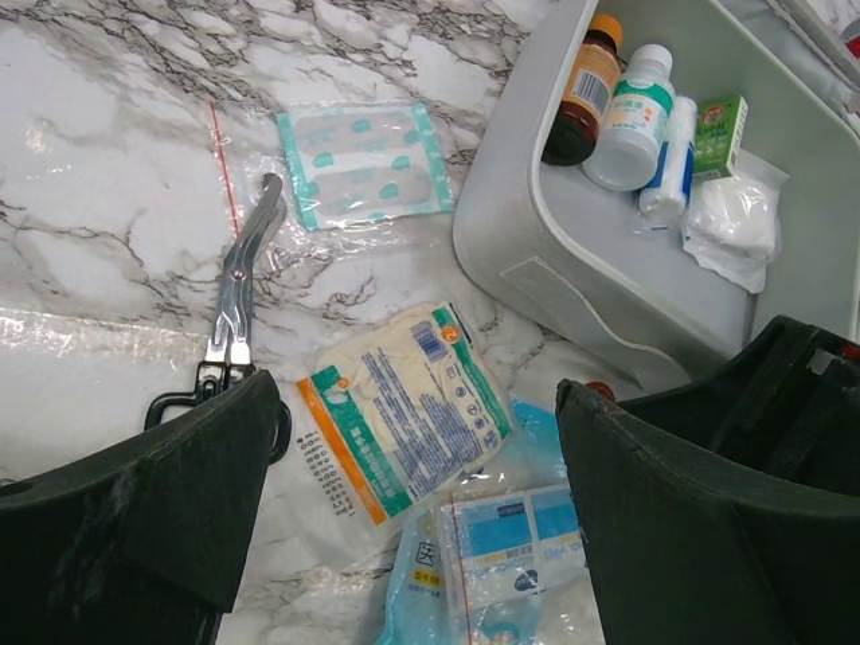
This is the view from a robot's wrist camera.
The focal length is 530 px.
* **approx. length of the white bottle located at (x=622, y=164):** 10 centimetres
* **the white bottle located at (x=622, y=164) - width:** 4 centimetres
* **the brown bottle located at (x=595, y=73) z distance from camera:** 31 centimetres
